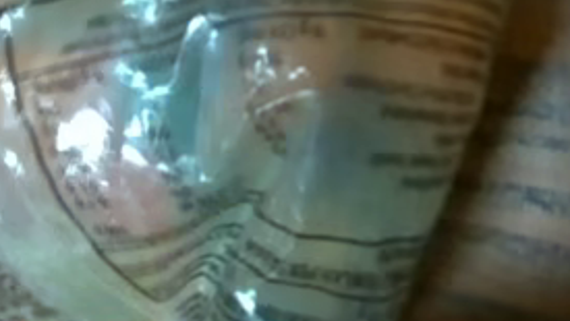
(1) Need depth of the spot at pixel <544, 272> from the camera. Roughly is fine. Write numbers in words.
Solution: Nine centimetres.
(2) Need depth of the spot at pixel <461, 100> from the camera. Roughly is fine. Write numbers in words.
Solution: Eight centimetres.
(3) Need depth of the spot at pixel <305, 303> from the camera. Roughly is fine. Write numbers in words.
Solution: Seven centimetres.
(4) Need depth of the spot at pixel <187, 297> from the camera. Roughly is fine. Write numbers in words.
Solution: Eight centimetres.
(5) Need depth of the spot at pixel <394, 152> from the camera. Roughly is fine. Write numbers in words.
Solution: Seven centimetres.
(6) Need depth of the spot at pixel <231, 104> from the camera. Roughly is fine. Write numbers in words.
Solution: Seven centimetres.
